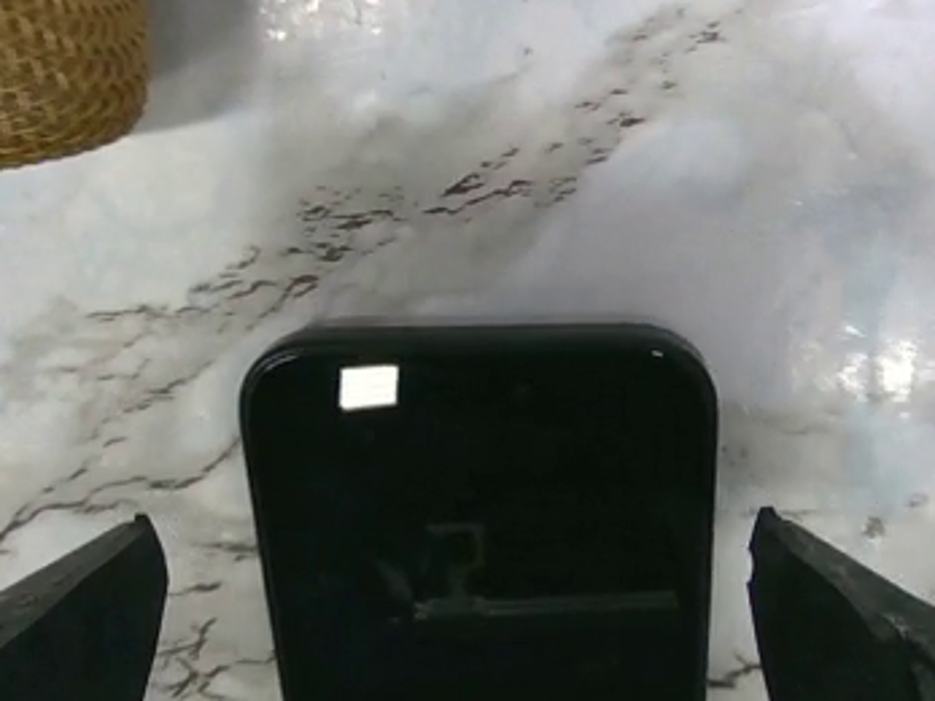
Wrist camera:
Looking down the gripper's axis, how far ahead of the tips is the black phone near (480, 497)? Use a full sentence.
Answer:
The forward offset of the black phone near (480, 497) from the gripper's fingertips along the gripper's axis is 14 millimeters.
